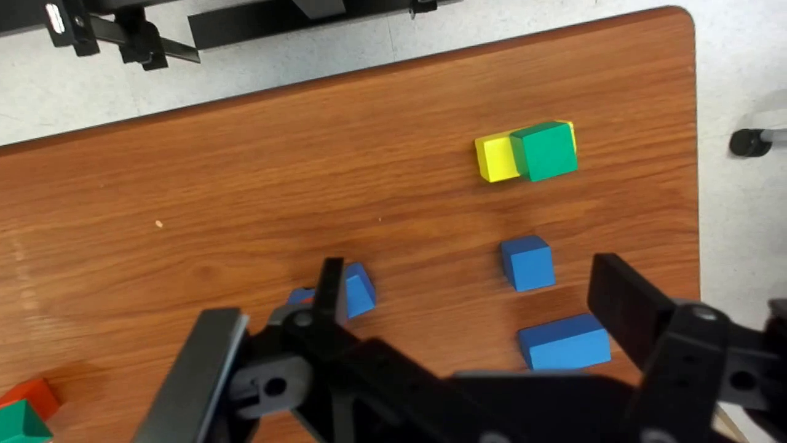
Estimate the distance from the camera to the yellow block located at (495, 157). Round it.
I'd estimate 0.31 m.
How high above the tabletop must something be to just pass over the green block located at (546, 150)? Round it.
Its top is 0.05 m up.
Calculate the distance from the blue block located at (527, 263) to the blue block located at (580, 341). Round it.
Straight line: 0.08 m.
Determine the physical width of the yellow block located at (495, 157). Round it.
Somewhere near 0.02 m.
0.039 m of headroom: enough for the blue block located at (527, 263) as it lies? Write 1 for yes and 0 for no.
1
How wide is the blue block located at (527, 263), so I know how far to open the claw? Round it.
I'd say 0.03 m.
